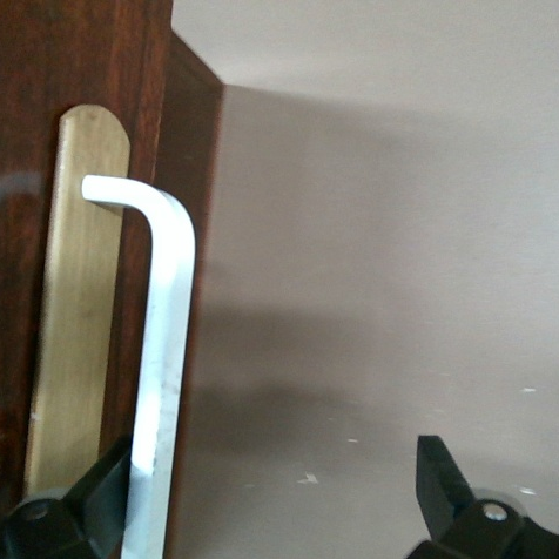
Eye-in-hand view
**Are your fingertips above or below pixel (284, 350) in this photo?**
below

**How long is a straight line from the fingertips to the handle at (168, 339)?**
0.067 meters

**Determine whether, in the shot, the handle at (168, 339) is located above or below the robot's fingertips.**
above

